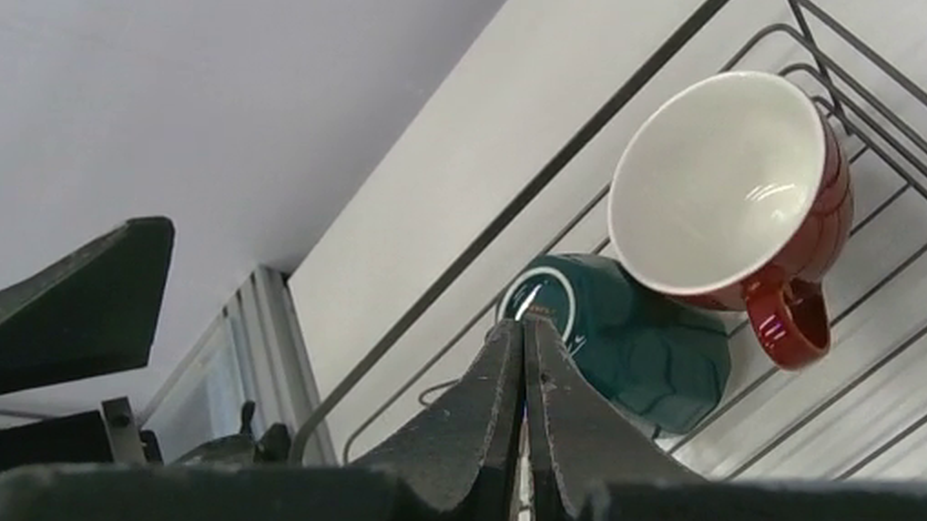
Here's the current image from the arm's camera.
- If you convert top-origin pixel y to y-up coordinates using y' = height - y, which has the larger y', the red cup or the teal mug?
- the red cup
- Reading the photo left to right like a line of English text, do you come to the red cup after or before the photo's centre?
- after
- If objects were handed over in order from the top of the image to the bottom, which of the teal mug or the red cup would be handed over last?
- the teal mug
